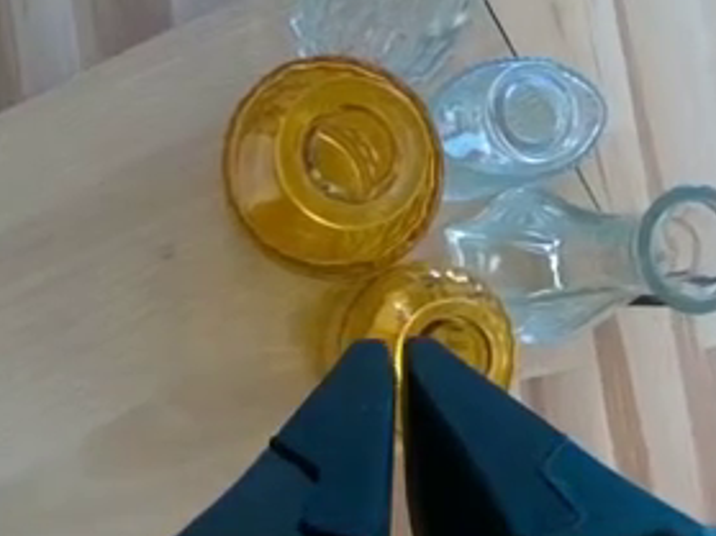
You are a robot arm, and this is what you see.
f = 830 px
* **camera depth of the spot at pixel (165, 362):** 12.9 in
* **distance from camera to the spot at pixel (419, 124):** 10.4 in
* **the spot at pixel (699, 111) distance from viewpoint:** 17.3 in
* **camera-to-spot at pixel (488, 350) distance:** 10.3 in
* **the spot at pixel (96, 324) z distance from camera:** 12.7 in
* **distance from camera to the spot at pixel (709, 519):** 17.2 in
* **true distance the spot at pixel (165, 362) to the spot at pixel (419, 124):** 5.6 in
